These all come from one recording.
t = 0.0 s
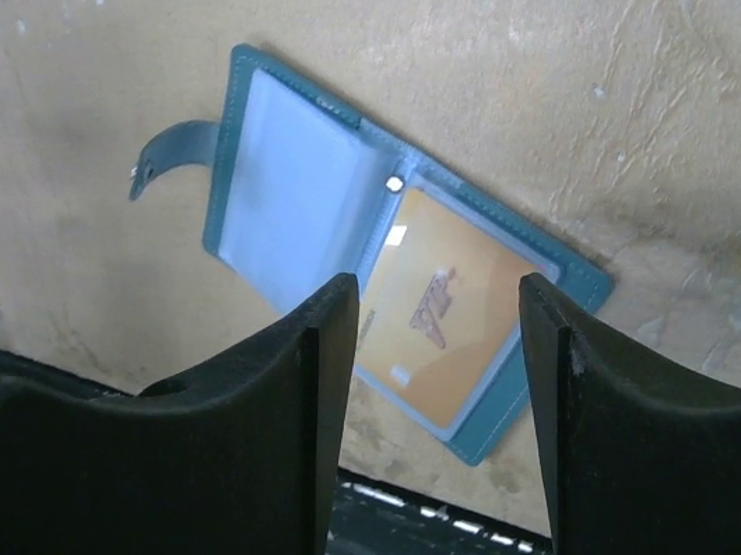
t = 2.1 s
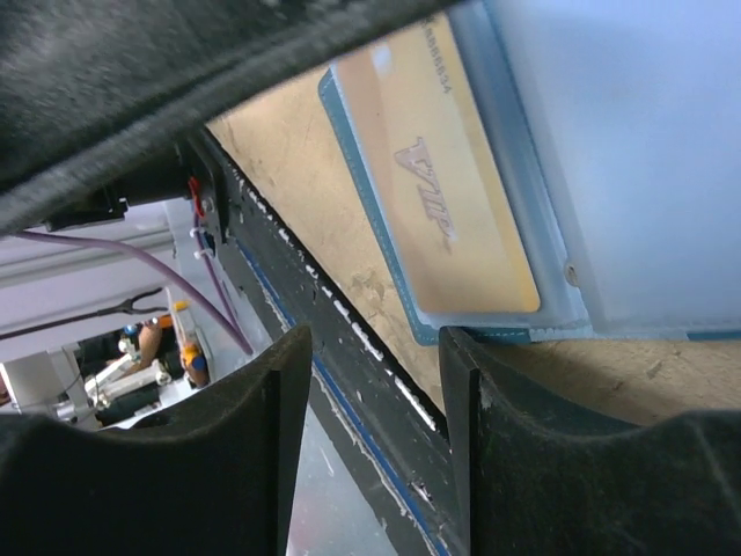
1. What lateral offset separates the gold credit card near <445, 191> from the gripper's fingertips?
Right 19 millimetres
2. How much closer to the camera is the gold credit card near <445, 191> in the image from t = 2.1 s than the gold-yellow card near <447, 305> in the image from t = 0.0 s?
81 millimetres
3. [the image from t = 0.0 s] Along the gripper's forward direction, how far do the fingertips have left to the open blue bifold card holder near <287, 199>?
Around 61 millimetres
